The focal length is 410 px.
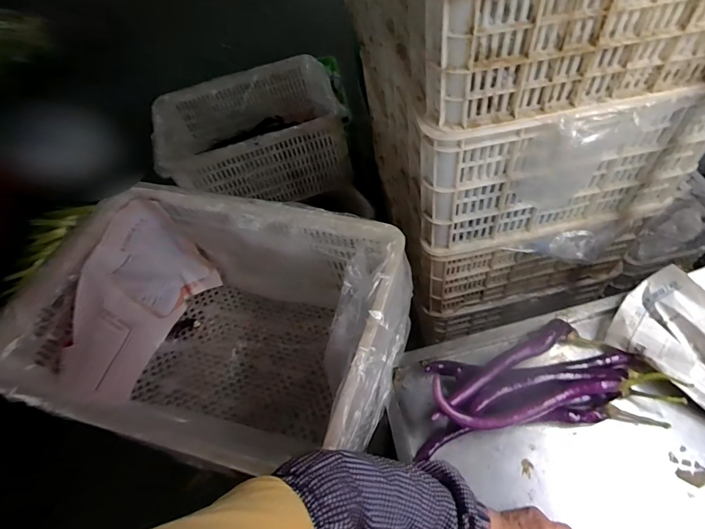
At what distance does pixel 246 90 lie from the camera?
5.724ft

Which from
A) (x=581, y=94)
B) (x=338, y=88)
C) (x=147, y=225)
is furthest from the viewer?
(x=338, y=88)

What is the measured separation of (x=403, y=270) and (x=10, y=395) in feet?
2.002

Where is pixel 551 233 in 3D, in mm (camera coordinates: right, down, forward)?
(449, -69, 876)

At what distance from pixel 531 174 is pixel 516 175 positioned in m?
0.027

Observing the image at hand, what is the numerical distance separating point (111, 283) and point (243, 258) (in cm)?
26.4

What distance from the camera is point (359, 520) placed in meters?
0.354

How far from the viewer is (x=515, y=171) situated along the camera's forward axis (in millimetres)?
706

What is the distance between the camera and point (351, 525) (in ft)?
1.121

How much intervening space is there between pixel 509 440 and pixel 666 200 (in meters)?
0.708

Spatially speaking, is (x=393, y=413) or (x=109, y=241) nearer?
(x=393, y=413)

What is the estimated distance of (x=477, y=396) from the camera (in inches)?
23.30

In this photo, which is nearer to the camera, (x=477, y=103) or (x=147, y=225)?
(x=477, y=103)

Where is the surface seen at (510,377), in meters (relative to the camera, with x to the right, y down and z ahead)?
(0.240, 0.172, 0.597)

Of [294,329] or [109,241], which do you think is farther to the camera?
[294,329]

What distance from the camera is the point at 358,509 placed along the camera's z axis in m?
0.352

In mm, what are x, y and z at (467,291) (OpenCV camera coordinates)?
(318, 75, 1090)

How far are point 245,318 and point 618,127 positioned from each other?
867mm

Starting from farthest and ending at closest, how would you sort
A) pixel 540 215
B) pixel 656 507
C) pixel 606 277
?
pixel 606 277 > pixel 540 215 > pixel 656 507

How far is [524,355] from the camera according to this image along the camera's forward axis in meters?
0.604

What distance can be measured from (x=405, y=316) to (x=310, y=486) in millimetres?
373

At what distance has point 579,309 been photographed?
2.244 ft

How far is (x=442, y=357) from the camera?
0.665 m
